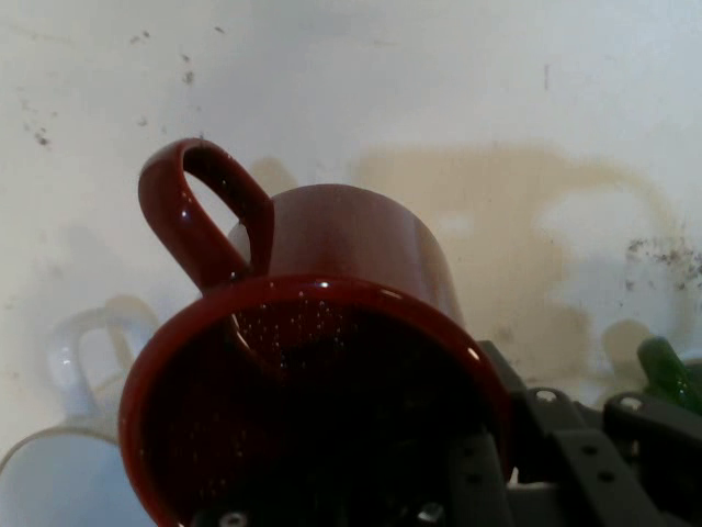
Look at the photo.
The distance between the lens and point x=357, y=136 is 327mm.
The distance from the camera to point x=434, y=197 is 324mm.
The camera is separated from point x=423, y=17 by 306mm.
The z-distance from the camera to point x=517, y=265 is 322mm.
